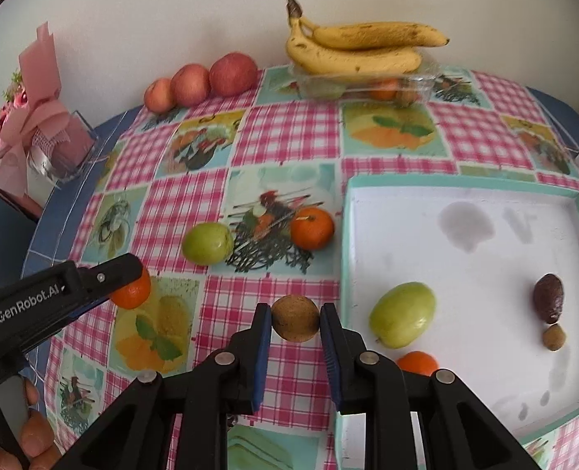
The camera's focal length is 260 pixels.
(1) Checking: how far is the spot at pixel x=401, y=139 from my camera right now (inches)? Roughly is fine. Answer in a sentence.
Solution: In camera coordinates, the spot at pixel x=401, y=139 has a depth of 9 inches.
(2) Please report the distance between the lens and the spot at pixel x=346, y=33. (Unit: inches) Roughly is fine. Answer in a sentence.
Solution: The spot at pixel x=346, y=33 sits 9 inches from the camera.
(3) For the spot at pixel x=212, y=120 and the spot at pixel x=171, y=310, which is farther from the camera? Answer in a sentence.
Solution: Seen from the camera, of the spot at pixel x=212, y=120 and the spot at pixel x=171, y=310 the further one is the spot at pixel x=212, y=120.
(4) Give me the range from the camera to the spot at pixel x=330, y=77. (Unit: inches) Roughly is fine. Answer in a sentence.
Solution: The spot at pixel x=330, y=77 appears at a camera distance of 9 inches.
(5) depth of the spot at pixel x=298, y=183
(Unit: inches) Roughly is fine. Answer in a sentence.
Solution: The distance from the camera to the spot at pixel x=298, y=183 is 10 inches.
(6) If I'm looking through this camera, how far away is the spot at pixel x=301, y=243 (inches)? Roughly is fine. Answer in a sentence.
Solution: The spot at pixel x=301, y=243 lies at roughly 8 inches from the camera.
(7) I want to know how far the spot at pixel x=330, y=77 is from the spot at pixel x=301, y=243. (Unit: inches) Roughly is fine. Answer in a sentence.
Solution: The spot at pixel x=301, y=243 lies at a distance from the spot at pixel x=330, y=77 of about 7 inches.
